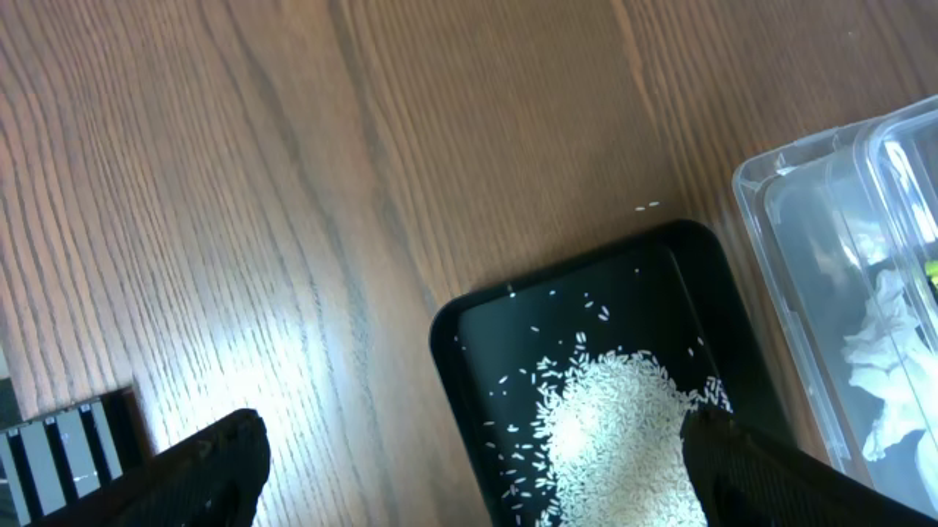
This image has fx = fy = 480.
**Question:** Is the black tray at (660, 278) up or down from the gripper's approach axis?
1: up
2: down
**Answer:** 2

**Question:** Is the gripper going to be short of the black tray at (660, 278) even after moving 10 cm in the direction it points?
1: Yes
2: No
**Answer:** 1

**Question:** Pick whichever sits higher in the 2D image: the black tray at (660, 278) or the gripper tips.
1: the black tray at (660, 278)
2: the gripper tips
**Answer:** 1

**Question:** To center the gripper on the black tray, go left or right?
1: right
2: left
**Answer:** 1

